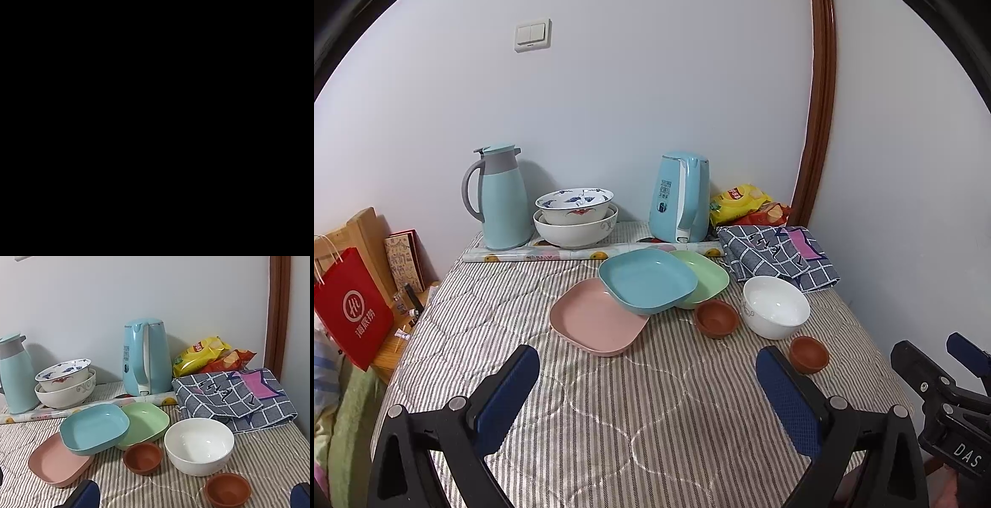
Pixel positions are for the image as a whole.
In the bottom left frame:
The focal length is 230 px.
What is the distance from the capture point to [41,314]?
0.681 metres

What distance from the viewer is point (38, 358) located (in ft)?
2.413

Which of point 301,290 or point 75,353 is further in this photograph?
point 75,353

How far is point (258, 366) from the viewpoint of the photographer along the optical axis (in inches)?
30.68

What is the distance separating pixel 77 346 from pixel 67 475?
454 millimetres

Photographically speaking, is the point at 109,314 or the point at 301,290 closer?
the point at 301,290

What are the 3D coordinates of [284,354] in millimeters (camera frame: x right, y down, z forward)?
(439, -109, 693)

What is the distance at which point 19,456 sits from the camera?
18.58 inches

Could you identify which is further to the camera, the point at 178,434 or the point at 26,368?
the point at 26,368

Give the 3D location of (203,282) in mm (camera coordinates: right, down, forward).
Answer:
(138, -319, 663)

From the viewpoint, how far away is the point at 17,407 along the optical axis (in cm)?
63.9

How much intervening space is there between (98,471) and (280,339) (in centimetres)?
68.3

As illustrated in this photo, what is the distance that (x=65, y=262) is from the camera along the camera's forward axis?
62.1 centimetres

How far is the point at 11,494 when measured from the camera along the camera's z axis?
14.39 inches

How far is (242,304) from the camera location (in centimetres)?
69.0

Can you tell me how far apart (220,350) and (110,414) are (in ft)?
1.143

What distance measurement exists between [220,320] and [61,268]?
1.799 ft

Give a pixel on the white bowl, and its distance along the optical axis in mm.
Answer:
(199, 445), 417 mm

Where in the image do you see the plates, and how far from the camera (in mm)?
(96,429), 479 mm
